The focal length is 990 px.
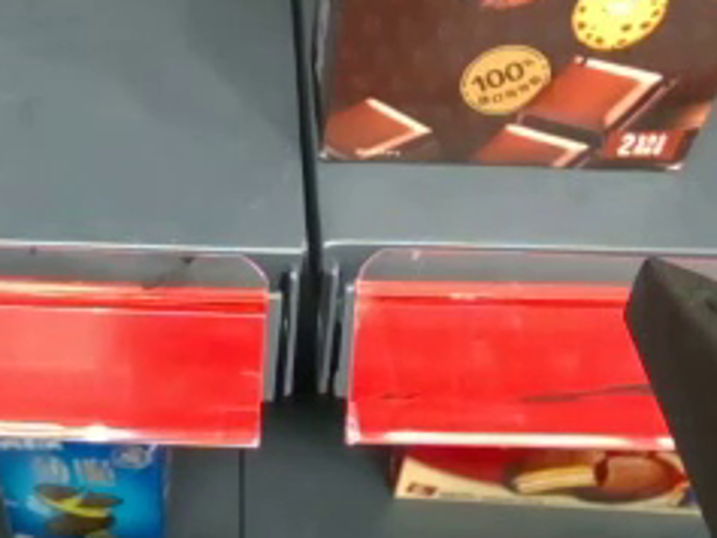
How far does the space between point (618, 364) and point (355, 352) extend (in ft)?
0.194

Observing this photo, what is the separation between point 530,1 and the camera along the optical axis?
21.7 centimetres

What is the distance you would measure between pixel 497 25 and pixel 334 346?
78mm

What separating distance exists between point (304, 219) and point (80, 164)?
5.6 cm

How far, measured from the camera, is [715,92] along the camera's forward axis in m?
0.240

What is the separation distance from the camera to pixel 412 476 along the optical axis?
601 millimetres

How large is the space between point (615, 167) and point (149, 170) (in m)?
0.112

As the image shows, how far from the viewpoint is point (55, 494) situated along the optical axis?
49.9cm

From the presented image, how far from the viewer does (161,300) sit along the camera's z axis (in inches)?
8.49

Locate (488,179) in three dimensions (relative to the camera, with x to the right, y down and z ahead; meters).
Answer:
(0.029, -0.021, 0.246)

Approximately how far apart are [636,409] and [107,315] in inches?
4.82

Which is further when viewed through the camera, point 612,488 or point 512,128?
point 612,488

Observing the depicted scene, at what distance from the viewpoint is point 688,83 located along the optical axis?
0.237 metres

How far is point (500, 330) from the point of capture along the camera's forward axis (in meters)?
0.228

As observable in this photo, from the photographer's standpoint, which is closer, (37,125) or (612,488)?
(37,125)

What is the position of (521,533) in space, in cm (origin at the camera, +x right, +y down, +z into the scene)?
(9.4, 15.7, 60.7)

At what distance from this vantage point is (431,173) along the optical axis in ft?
0.805

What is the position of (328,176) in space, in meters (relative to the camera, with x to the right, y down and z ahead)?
(-0.008, -0.022, 0.240)

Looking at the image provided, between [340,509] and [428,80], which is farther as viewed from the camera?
[340,509]

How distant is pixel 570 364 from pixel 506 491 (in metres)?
0.400

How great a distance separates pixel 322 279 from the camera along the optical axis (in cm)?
23.2
